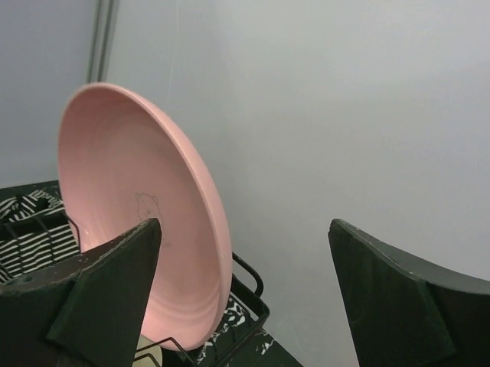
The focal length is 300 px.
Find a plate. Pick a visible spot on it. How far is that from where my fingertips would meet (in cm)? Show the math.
Where the fingertips would meet: at (244, 225), depth ≈ 14.9 cm
Plate: at (130, 167), depth ≈ 23.4 cm
Forward = object depth − fingertip depth = 23.4 − 14.9 = 8.5 cm
Right of the fingertips ≈ -9.0 cm
Down from the fingertips ≈ -3.4 cm
Total distance = √(forward² + right² + down²) = √(8.5² + (-9.0)² + (-3.4)²) = 12.8 cm
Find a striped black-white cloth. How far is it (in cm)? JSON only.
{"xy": [29, 252], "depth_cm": 45.8}
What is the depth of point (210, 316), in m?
0.190
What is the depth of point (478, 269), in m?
0.348
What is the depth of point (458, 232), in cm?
35.2
